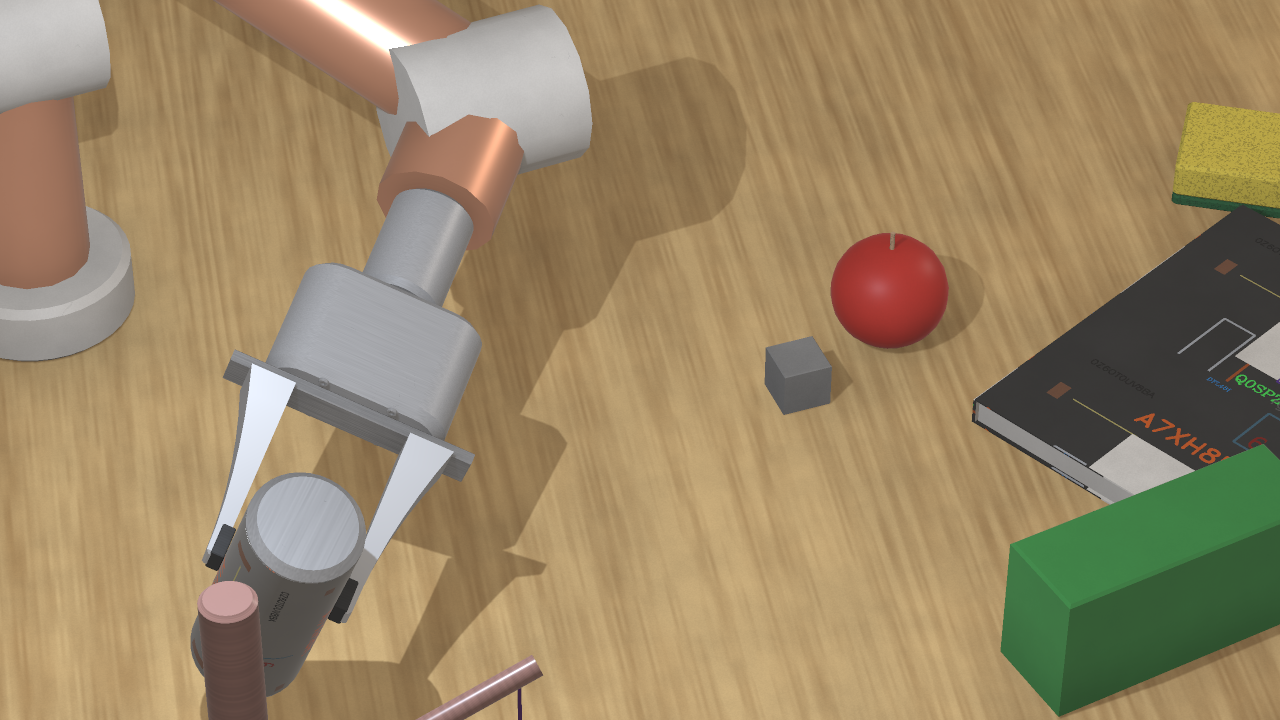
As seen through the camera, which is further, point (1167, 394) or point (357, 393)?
point (1167, 394)

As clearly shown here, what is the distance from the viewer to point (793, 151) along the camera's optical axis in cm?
215.8

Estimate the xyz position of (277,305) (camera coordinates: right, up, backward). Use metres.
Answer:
(-0.193, 0.029, -2.053)

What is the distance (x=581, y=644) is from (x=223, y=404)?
25.6 centimetres

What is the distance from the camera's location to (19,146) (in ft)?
6.394

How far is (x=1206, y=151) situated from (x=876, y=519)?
0.330m

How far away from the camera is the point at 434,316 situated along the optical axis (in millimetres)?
1792

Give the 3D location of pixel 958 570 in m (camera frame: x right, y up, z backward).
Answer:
(0.157, -0.104, -1.901)

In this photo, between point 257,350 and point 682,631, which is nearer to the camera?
point 682,631

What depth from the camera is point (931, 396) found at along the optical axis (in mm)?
2000

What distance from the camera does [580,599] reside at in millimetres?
1884

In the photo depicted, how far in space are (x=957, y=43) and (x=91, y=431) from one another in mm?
576

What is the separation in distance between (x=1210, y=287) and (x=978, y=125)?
0.197m

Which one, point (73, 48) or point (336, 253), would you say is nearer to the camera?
point (73, 48)

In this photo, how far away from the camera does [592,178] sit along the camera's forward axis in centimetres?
213.8

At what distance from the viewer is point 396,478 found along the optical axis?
175.6 centimetres

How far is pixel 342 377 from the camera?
5.785ft
